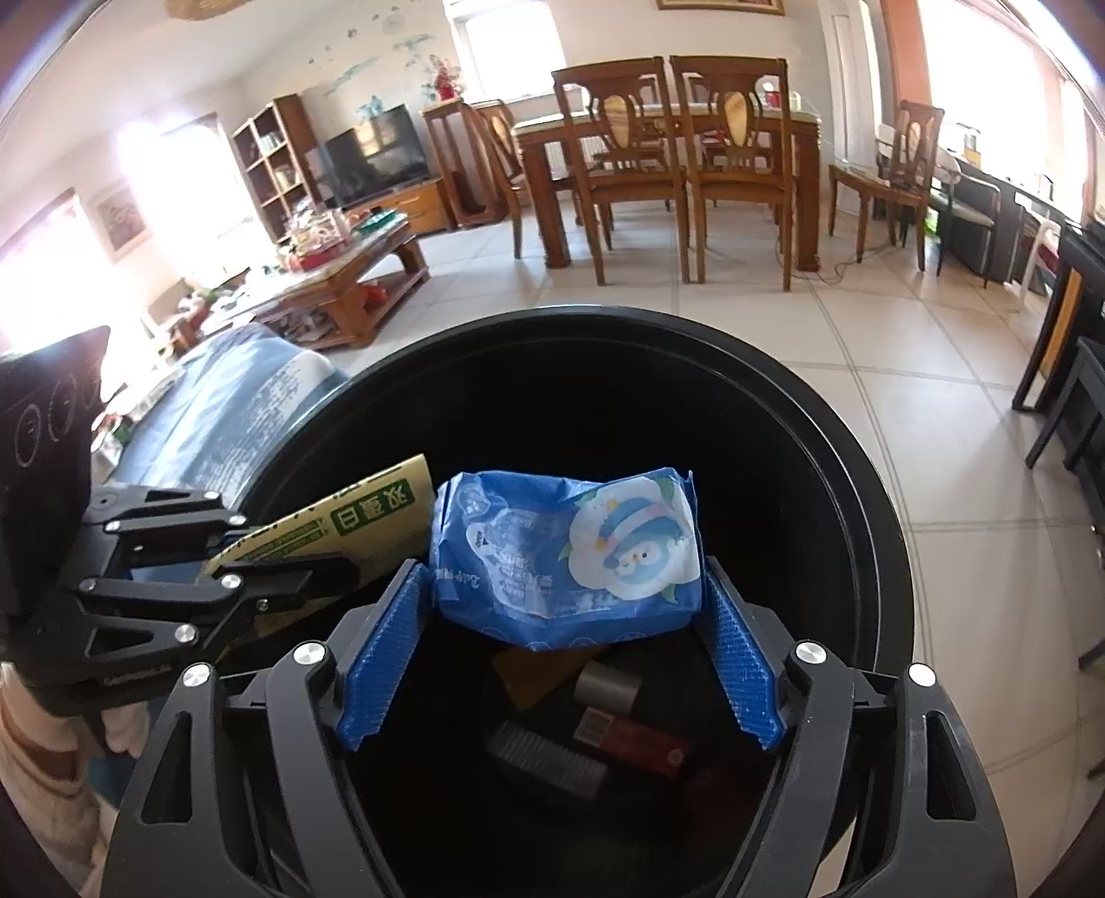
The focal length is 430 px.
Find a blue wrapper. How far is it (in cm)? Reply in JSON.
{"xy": [539, 562], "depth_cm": 11.3}
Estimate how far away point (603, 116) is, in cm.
119.5
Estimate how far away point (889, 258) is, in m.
1.63
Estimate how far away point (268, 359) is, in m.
0.31
